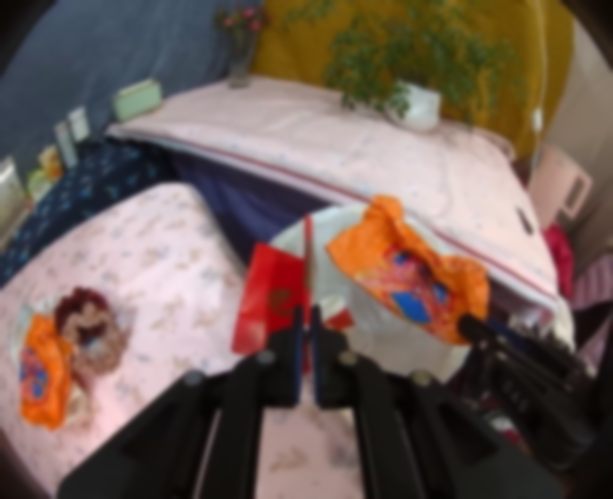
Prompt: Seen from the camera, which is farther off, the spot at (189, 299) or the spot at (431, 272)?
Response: The spot at (189, 299).

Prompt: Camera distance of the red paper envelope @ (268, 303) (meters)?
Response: 0.155 m.

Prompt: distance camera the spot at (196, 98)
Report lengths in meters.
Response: 0.695 m.

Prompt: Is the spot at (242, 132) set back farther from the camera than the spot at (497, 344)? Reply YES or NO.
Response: YES.

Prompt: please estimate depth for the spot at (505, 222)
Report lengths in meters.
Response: 0.325 m.

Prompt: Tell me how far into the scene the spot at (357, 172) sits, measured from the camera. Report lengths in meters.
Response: 0.352 m.

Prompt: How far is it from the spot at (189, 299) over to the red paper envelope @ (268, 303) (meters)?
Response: 0.126 m.

